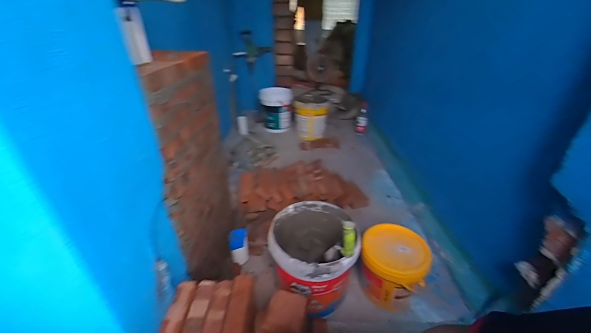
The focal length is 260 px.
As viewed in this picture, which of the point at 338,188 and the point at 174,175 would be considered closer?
the point at 174,175

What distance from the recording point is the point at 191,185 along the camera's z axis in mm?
811

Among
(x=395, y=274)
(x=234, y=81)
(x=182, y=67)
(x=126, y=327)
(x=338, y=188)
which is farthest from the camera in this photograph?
(x=234, y=81)

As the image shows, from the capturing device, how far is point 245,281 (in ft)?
2.429

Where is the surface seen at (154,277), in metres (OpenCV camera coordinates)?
(-0.334, 0.262, 0.609)

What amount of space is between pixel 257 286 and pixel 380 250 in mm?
531

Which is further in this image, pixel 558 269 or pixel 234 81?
pixel 234 81

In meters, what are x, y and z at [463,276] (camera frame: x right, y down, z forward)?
(0.724, 0.473, 1.113)

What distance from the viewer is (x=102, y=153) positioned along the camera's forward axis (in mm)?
455

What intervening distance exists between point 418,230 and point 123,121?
1432 millimetres

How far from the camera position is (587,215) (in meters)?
0.604

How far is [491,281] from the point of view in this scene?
3.244 feet

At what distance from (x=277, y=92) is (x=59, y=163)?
7.248 feet

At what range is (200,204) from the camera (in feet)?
2.886

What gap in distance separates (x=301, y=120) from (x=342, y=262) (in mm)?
1560

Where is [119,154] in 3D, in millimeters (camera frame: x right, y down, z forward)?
(-341, -23, 499)

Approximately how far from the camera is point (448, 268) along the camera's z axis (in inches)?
46.08

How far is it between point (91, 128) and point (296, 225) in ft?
2.704

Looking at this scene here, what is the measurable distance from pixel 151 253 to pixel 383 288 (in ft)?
2.541

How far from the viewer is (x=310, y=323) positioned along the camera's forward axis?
81.9 cm

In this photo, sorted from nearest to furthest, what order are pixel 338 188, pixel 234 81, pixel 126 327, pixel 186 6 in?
pixel 126 327 < pixel 338 188 < pixel 186 6 < pixel 234 81

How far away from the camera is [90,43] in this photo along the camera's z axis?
16.91 inches

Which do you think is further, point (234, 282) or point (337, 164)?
point (337, 164)
